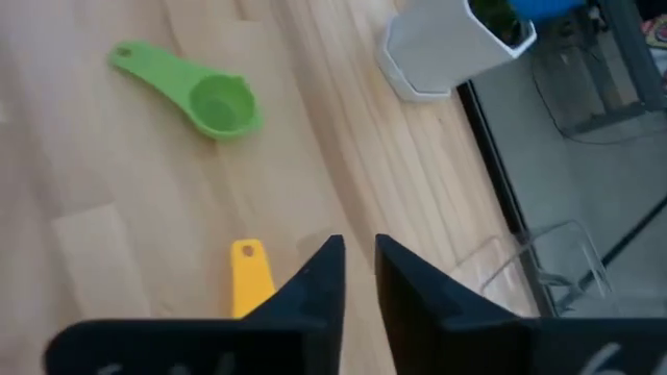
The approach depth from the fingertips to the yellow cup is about 147 mm.
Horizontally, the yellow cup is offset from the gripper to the left.
